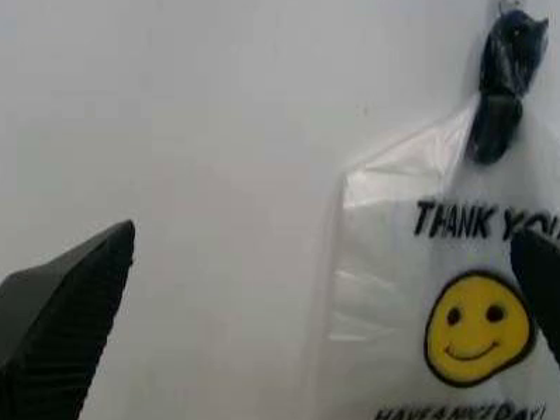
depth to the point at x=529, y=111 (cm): 43
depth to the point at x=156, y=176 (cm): 37
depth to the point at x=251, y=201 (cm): 39
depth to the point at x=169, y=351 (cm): 40
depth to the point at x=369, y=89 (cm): 40
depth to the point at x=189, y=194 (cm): 38
